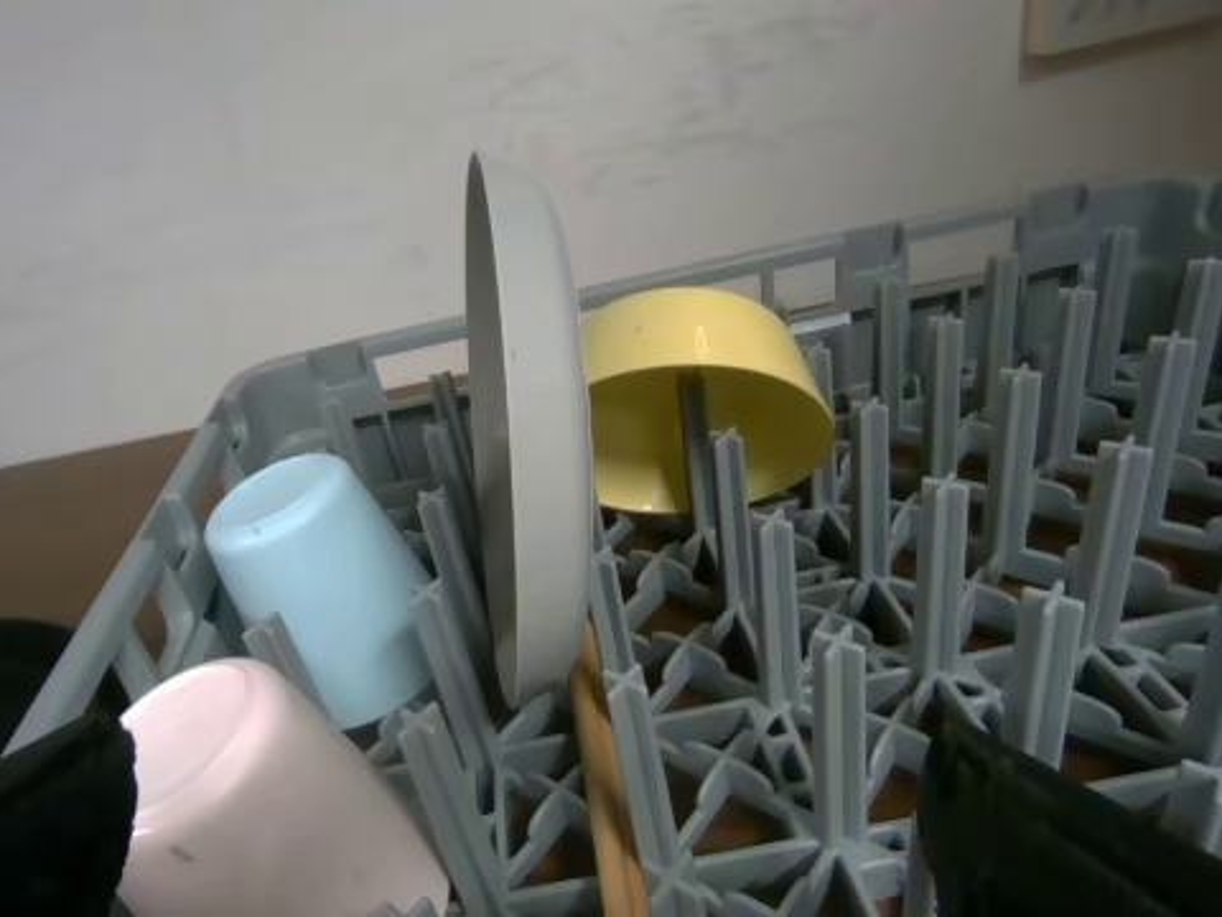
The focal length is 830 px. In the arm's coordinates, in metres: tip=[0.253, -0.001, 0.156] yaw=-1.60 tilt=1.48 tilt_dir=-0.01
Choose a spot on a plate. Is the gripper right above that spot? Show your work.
Plate: at (528, 406)
Where the gripper would land: below the picture
Error right in the picture ≈ -0.001 m
Error up in the picture ≈ 0.119 m
Picture right, in the arm's axes = (cos(yaw), sin(yaw)) = (cos(-1.60), sin(-1.60)) = (-0.029, -1.000)
Picture up, in the arm's axes = (-sin(yaw), cos(yaw)) = (1.000, -0.029)
Move = error right × picture right + error up × picture up = -0.001 × (-0.029, -1.000) + 0.119 × (1.000, -0.029) = (0.119, -0.002) m
Target = tip + move = (0.253, -0.001) + (0.119, -0.002) = (0.372, -0.003) m
Length of the move = √(0.119² + (-0.002)²) = 0.119 m
Lined up (within 0.02 m)? 0.119 ≥ 0.02, so no
